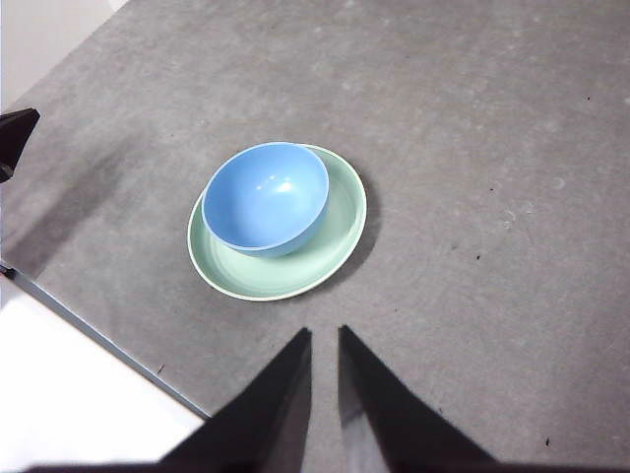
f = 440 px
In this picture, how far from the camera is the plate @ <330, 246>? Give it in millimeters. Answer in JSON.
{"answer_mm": 461}
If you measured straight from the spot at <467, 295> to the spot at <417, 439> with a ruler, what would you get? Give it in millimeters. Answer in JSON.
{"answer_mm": 361}
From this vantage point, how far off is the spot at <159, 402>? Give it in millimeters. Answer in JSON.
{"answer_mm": 420}
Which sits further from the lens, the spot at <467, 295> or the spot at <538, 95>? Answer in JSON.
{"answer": "spot at <538, 95>"}
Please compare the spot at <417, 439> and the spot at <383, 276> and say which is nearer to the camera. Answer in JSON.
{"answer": "spot at <417, 439>"}
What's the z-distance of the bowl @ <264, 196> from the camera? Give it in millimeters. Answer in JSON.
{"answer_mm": 500}
